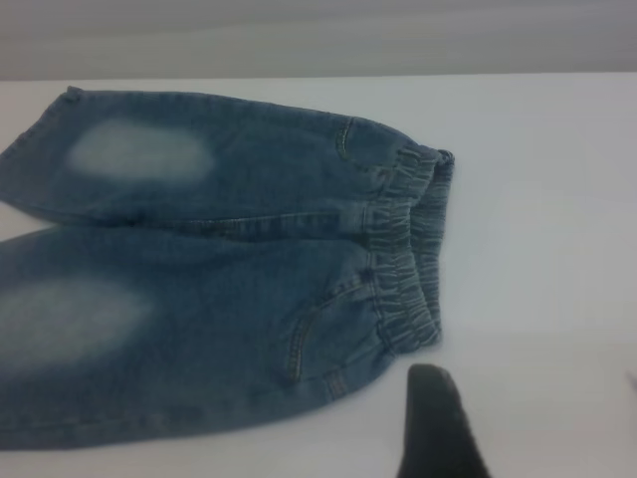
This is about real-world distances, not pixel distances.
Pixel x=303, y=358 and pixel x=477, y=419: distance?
around 39.4 cm
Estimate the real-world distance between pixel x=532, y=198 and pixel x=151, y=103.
around 44.1 cm
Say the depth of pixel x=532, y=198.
around 59.3 cm
